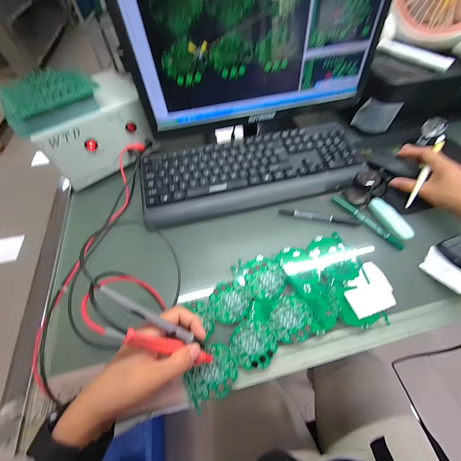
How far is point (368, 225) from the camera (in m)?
0.37
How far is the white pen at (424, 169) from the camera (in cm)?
38.5
